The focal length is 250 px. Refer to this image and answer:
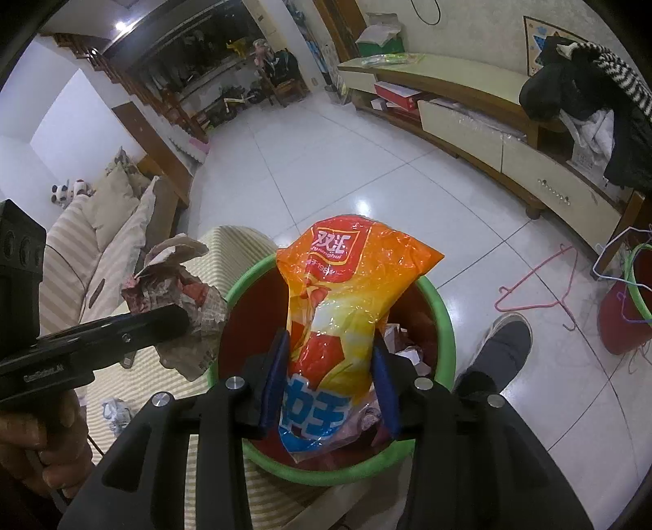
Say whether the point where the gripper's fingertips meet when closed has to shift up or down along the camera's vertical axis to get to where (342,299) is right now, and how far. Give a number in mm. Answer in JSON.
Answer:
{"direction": "up", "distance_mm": 26}

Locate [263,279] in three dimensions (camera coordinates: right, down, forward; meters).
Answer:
(-0.074, 0.005, 0.286)

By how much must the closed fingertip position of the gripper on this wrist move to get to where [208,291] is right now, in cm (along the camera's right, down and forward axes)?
(-7.2, -2.7, 1.0)

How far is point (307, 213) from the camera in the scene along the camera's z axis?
1.104 metres

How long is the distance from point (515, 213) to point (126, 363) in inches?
46.64

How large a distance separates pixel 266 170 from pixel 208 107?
3.246 m

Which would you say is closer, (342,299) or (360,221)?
(342,299)

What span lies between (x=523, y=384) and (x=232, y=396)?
2.294ft

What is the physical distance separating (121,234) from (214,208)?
670 mm

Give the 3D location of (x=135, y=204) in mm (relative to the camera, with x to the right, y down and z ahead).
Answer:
(-1249, -462, 1229)

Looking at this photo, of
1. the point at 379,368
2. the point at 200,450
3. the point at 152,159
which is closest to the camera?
the point at 200,450

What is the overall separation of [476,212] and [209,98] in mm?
4604

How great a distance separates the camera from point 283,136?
180.4 centimetres

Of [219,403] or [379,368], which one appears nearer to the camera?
[219,403]

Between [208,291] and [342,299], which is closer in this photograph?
[342,299]

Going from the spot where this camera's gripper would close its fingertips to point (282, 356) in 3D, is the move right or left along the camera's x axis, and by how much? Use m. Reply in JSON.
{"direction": "left", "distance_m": 0.020}

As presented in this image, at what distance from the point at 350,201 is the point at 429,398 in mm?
1035

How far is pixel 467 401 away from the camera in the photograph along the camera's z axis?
67mm

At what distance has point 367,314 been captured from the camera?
107 mm

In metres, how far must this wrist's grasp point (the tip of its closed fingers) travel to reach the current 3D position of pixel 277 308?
0.197

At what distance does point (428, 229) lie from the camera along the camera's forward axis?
0.817 meters

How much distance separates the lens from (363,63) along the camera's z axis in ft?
3.245

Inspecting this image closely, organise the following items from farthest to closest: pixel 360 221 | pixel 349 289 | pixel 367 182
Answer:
pixel 367 182 > pixel 360 221 > pixel 349 289

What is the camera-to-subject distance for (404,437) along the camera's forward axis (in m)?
0.065

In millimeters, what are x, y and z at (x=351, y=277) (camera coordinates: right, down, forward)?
(12, 1, 125)

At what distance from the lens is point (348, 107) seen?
1.732m

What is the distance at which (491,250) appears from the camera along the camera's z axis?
2.220ft
